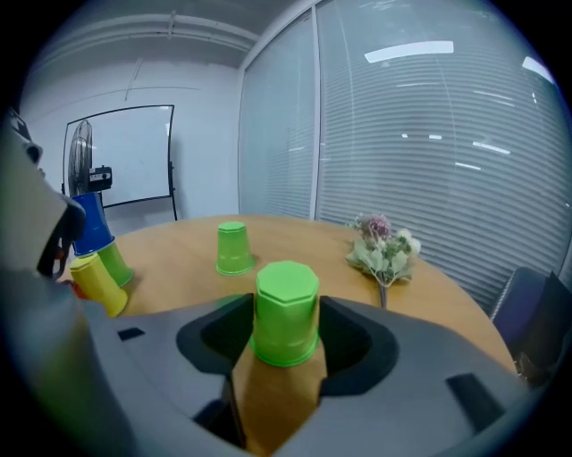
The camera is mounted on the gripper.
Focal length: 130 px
Question: I'd like the distance from the camera to the spot at (381,186). Use a full sentence.
Answer: The spot at (381,186) has a depth from the camera of 42.3 centimetres.

Question: How far is the spot at (256,326) from me, looking through this camera? Use a full sentence.
Answer: From the viewpoint of this photo, the spot at (256,326) is 9.4 centimetres away.

Question: Give an estimate of the distance between the spot at (185,204) and the spot at (238,169). Use a full sentence.
Answer: The real-world distance between the spot at (185,204) and the spot at (238,169) is approximately 71.2 centimetres.

Question: Does the spot at (352,170) appear closer to the camera than the spot at (256,158) in this picture? Return a boolean.
Answer: true

Question: i need the depth for the spot at (238,169)
Use a full sentence.
Answer: The distance from the camera to the spot at (238,169) comes out to 138.3 centimetres.

Question: Is the spot at (206,276) at a shallower depth than the spot at (185,204)? Return a boolean.
Answer: true

Question: Kindly provide the distance between the spot at (381,186) and the spot at (256,158). Reply in plain English.
Answer: Straight-line distance, the spot at (381,186) to the spot at (256,158): 98.4 centimetres.

